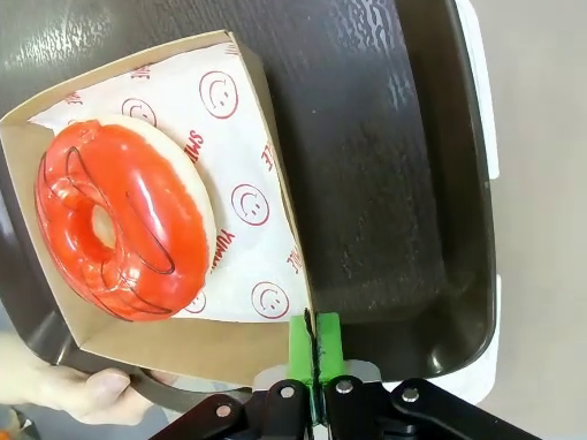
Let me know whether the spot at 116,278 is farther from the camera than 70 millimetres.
yes

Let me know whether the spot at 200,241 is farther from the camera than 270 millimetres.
no

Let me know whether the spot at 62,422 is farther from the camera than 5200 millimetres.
no

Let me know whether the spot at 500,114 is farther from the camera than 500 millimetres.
no

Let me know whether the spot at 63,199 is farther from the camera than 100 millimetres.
yes

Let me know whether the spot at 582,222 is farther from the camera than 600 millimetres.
no

